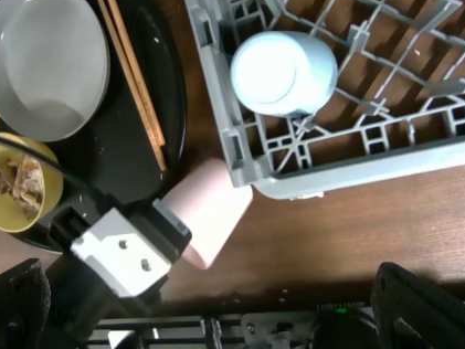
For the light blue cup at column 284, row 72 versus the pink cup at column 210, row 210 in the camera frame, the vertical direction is up.
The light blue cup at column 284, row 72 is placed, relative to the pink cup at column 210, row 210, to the right in this shot.
